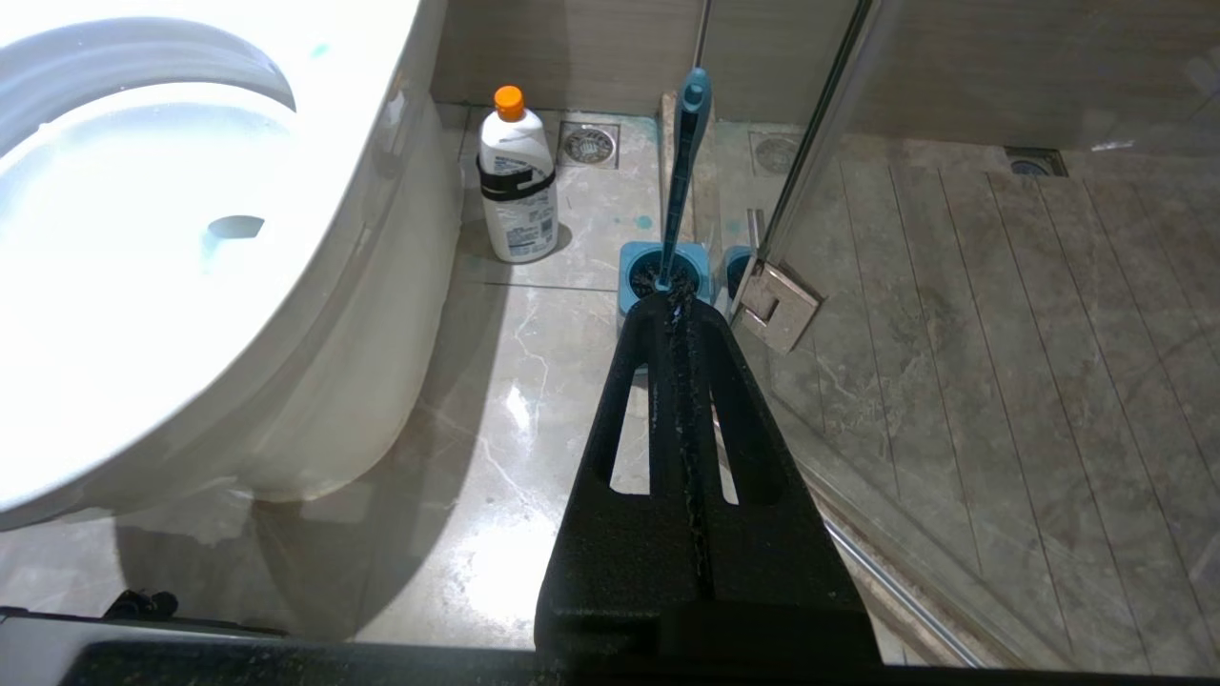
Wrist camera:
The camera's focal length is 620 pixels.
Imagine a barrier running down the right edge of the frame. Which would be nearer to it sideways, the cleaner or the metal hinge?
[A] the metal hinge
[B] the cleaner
[A]
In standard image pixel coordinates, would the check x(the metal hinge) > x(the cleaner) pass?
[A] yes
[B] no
[A]
